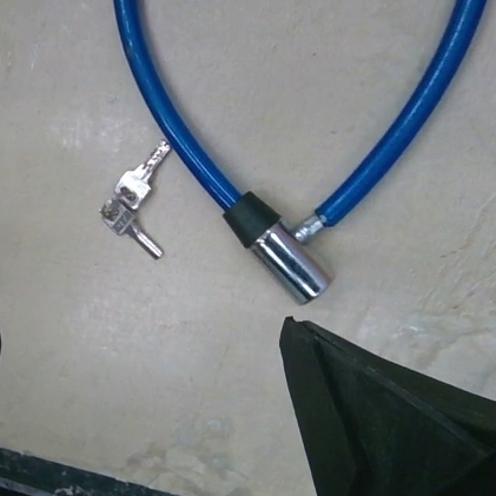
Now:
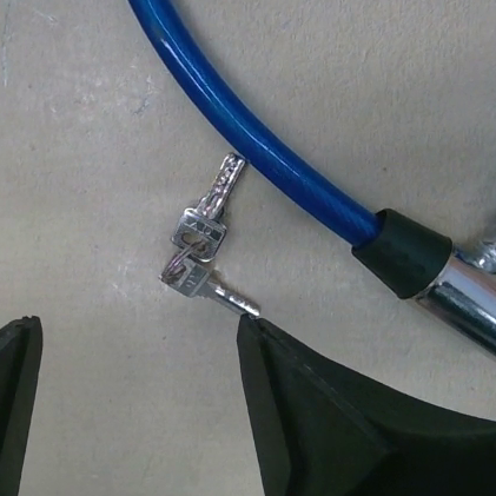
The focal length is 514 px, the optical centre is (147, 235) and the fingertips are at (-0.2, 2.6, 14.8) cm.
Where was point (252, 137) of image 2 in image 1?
[174, 129]
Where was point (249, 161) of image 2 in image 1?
[172, 148]
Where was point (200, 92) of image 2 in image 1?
[150, 98]
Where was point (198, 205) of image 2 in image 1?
[135, 170]
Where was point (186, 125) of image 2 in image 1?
[140, 116]
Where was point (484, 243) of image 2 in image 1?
[303, 223]
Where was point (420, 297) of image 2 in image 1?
[254, 249]
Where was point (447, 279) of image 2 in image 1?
[271, 241]
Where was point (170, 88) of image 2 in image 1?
[134, 91]
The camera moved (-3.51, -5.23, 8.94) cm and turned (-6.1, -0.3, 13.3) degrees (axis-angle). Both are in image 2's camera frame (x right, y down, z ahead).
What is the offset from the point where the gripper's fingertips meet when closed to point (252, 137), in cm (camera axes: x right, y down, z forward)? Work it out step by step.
In image 1: (174, 129)
Lens distortion: small
Corrected for the turn = (174, 129) rotated by (6.1, 0.3, -13.3) degrees = (145, 67)
Disparity in x = 145 - 252 = -107 px
Pixels from centre = 145 - 147 = -2 px
Depth = (focal length * move right - pixels from centre * move ahead) / disparity = (514 * (-3.51) - (-2) * 8.94) / (-107) = (-1804.14 - (-17.88)) / (-107) = -1786.26 / (-107) = 16.7 cm
Right of the camera = (x - centre x) * depth / focal length = (252 - 147) * 16.7 / 514 = 3.4 cm
Down from the camera = (y - centre y) * depth / focal length = (137 - 235) * 16.7 / 514 = -3.2 cm
Offset = (right, down, depth) - fingertips = (3.4, -3.2, 16.7) - (-0.2, 2.6, 14.8) = (3.6, -5.8, 1.9) cm
Between the fingers? no
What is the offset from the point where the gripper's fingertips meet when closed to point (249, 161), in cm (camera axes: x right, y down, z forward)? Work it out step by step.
In image 1: (172, 148)
Lens distortion: small
Corrected for the turn = (172, 148) rotated by (6.1, 0.3, -13.3) degrees = (148, 87)
Disparity in x = 148 - 249 = -101 px
Pixels from centre = 148 - 147 = 1 px
Depth = (focal length * move right - pixels from centre * move ahead) / disparity = (514 * (-3.51) - 1 * 8.94) / (-101) = (-1804.14 - 8.94) / (-101) = -1813.08 / (-101) = 18.0 cm
Right of the camera = (x - centre x) * depth / focal length = (249 - 147) * 18.0 / 514 = 3.6 cm
Down from the camera = (y - centre y) * depth / focal length = (161 - 235) * 18.0 / 514 = -2.6 cm
Offset = (right, down, depth) - fingertips = (3.6, -2.6, 18.0) - (-0.2, 2.6, 14.8) = (3.8, -5.2, 3.2) cm
Between the fingers? no
